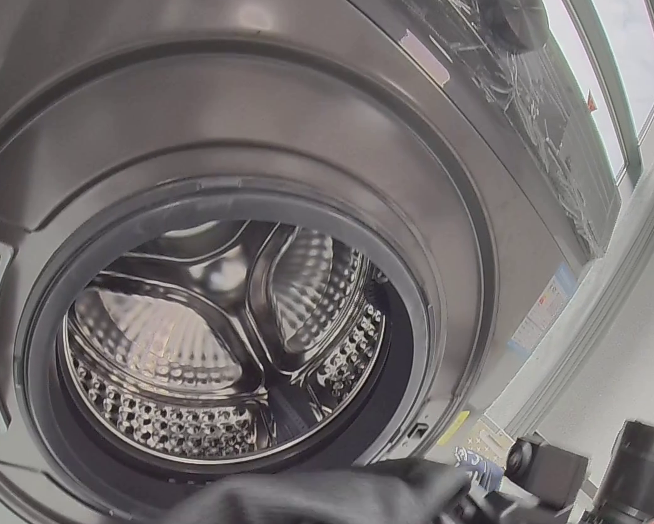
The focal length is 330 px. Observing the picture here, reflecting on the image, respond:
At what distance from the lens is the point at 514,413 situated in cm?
152.7

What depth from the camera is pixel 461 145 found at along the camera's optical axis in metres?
0.210

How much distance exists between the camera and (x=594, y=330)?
1.553 m

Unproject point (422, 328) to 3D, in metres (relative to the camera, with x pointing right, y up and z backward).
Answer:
(0.080, -0.054, -0.259)

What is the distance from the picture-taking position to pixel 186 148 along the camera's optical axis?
0.166 meters

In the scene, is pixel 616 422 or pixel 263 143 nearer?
pixel 263 143

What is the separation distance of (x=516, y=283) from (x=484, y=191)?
0.112 meters

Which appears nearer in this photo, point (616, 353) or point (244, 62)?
point (244, 62)

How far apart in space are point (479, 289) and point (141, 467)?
1.226 ft

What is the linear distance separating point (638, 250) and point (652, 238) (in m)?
0.242

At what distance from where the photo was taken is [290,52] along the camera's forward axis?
16.1 centimetres

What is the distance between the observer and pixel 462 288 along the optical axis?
26.5 centimetres

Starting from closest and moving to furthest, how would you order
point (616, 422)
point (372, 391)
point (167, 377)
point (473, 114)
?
point (473, 114) → point (372, 391) → point (167, 377) → point (616, 422)

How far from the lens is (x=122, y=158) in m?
0.157

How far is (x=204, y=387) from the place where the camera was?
506 mm

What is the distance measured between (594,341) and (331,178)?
7.465ft

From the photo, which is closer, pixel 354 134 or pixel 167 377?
pixel 354 134

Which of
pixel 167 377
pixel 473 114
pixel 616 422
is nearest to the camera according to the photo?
pixel 473 114

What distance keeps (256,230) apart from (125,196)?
1.060 ft

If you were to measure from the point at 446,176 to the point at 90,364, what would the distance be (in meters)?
0.521

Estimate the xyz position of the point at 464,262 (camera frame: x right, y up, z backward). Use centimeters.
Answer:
(11.2, 0.3, -25.4)

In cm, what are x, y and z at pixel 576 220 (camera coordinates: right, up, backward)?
(24.3, 5.4, -27.1)

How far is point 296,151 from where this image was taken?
186 millimetres
